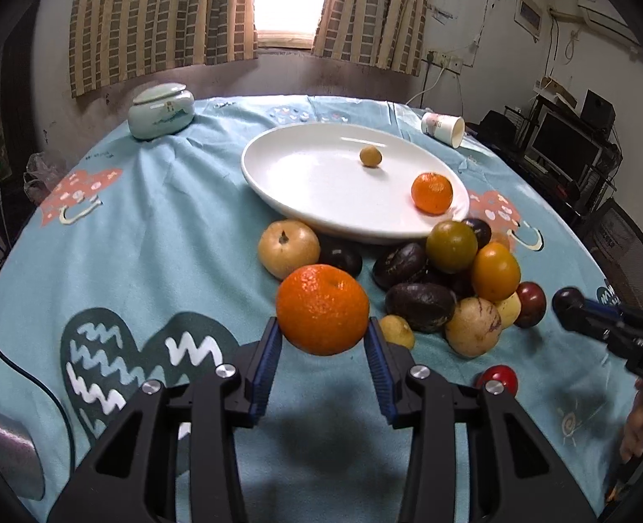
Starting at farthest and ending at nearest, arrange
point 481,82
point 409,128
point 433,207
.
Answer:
point 481,82 → point 409,128 → point 433,207

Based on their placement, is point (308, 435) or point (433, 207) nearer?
point (308, 435)

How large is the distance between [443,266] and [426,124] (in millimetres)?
443

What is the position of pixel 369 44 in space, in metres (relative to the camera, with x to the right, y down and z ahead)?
(0.177, -0.794, 0.674)

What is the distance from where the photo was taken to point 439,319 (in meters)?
0.14

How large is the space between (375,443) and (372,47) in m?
1.06

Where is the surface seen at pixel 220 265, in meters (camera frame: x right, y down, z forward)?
(-0.077, 0.003, 0.184)

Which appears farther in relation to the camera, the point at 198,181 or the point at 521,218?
the point at 521,218

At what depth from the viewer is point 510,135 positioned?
88.6cm

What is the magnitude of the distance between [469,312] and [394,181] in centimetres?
20.0

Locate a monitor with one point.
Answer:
[565, 144]

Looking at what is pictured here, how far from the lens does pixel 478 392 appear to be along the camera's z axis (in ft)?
0.22

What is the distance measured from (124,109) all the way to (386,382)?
131.1cm

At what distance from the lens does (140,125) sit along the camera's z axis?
0.31 meters

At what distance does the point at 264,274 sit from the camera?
0.606 feet

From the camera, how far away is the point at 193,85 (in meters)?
0.78

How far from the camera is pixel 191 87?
781mm

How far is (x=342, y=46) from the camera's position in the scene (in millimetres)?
715
